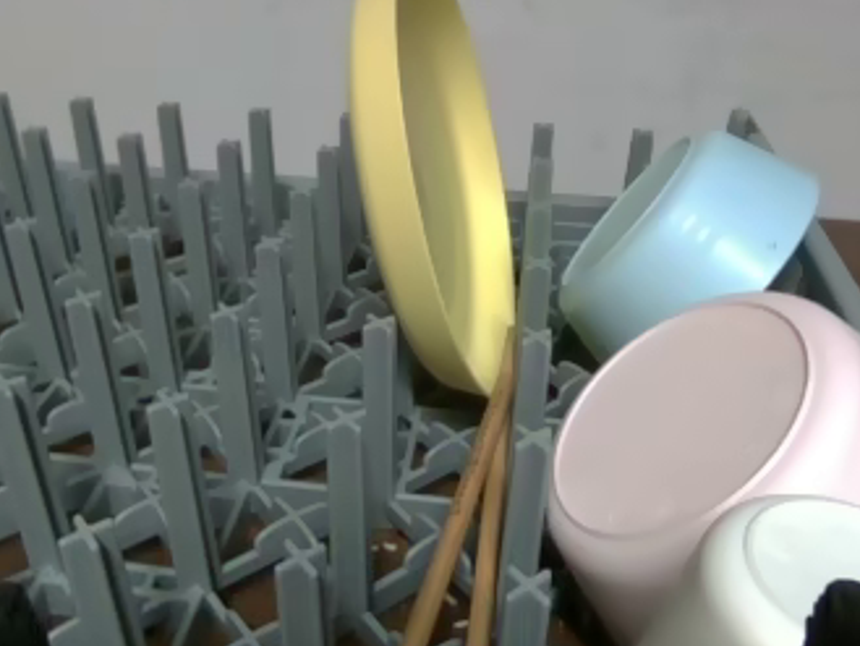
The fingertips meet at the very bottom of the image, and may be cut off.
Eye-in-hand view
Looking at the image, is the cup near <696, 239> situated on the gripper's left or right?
right
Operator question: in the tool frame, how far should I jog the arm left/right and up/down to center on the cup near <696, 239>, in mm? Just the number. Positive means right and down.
[103, 33]
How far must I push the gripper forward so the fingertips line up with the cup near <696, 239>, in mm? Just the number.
220
